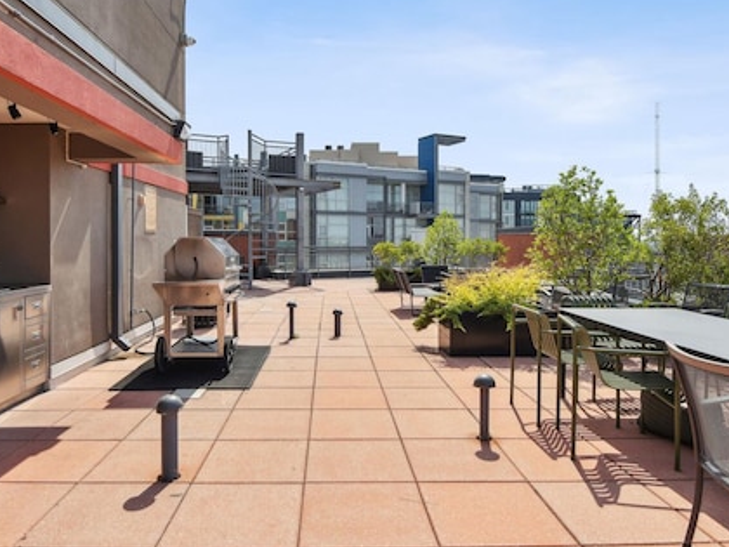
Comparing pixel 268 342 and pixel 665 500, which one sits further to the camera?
pixel 268 342

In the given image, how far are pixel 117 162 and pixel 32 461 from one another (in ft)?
13.8

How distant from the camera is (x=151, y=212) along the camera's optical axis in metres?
8.95

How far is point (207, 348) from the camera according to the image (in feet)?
22.5

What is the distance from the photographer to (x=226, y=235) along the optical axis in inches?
829

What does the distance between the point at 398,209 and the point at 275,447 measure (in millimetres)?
32013

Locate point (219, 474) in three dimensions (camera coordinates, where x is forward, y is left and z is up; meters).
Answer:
(3.73, 1.03, -1.41)

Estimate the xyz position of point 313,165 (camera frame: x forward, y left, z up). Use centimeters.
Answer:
(3136, 315, 651)

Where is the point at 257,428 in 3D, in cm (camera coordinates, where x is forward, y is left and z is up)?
(469, 96, -136)

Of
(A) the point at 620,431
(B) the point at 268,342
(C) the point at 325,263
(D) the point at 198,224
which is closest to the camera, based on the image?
(A) the point at 620,431

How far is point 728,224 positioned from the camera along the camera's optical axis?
8415 millimetres

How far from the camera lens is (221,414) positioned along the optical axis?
199 inches

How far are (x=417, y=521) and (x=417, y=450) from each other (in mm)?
1095

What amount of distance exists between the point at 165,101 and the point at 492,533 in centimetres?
801

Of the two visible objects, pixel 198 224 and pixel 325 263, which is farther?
pixel 325 263

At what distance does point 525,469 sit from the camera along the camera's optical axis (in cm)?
396

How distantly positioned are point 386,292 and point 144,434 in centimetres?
1291

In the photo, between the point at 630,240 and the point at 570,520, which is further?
the point at 630,240

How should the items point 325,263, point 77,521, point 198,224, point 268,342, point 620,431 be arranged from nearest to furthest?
point 77,521, point 620,431, point 268,342, point 198,224, point 325,263

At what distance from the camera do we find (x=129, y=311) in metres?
8.05

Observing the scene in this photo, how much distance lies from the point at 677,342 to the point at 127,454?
4287 mm

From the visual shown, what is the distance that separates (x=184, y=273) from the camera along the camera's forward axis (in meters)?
6.52

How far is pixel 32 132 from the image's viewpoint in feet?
18.5
